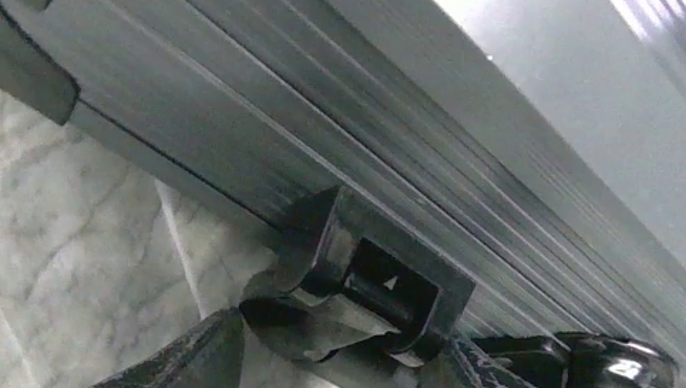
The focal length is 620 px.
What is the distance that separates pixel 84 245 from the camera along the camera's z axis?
0.14 m

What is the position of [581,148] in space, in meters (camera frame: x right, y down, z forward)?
(0.035, -0.007, 0.090)

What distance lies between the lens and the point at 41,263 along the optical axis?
0.14m

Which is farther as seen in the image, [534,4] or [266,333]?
[266,333]

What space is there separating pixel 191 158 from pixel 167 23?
0.03 meters

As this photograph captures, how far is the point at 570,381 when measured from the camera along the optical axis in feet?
0.42

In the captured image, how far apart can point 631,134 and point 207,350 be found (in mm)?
81

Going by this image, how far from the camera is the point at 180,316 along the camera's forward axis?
0.15 metres

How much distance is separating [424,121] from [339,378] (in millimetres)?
87

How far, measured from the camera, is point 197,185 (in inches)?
4.99

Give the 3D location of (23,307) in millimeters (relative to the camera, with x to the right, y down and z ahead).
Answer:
(-69, 25, 131)

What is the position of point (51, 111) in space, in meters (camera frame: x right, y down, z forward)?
(-0.057, -0.016, 0.122)

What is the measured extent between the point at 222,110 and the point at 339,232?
2.8cm

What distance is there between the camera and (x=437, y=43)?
8.0cm

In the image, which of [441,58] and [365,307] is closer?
[441,58]

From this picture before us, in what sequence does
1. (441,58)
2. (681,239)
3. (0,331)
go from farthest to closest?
1. (0,331)
2. (681,239)
3. (441,58)

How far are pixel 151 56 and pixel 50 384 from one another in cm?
8.0

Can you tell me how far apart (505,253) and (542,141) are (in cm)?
3.0

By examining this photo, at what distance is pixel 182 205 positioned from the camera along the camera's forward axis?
15.7 cm

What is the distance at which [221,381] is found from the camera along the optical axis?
0.12 metres

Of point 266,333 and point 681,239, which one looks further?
point 266,333

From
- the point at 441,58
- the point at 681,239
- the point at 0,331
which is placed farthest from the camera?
the point at 0,331

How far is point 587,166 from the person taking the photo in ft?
0.30
